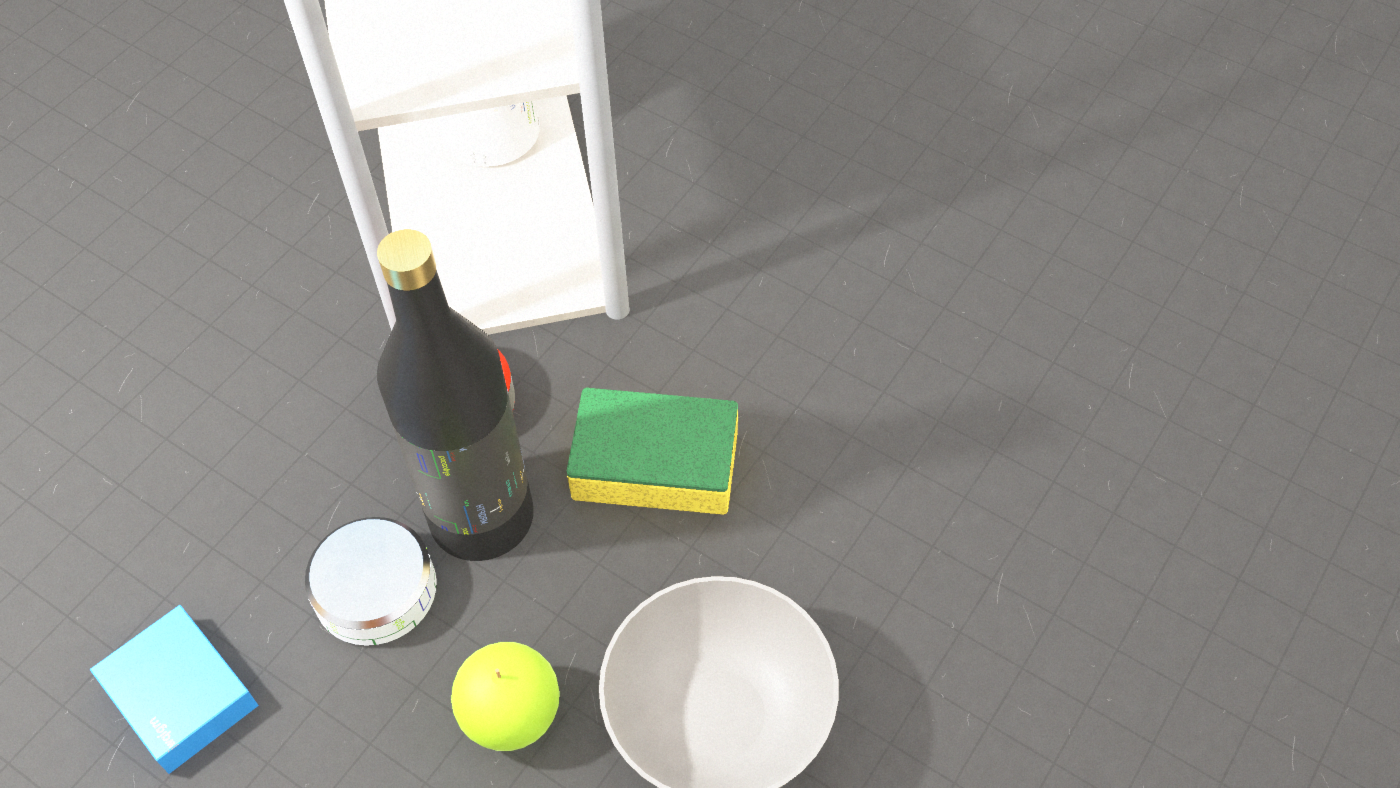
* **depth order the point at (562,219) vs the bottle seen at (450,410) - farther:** the point at (562,219)
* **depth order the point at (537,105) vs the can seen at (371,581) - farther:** the point at (537,105)
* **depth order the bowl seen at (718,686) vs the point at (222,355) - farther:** the point at (222,355)
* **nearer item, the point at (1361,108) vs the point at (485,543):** the point at (485,543)
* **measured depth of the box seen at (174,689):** 964mm
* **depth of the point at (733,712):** 972mm
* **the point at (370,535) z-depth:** 1015mm
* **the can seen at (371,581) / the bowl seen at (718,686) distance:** 244mm
